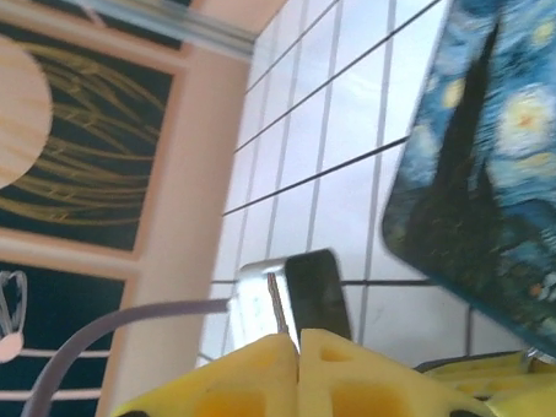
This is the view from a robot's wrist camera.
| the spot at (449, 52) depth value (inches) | 7.4 |
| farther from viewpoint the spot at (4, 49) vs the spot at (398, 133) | spot at (4, 49) |
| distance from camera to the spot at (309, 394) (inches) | 2.7 |
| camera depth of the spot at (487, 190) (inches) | 6.0 |
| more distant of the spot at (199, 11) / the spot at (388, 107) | spot at (199, 11) |
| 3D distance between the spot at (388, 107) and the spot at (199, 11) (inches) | 21.9 |
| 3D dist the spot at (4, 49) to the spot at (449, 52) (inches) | 29.1 |
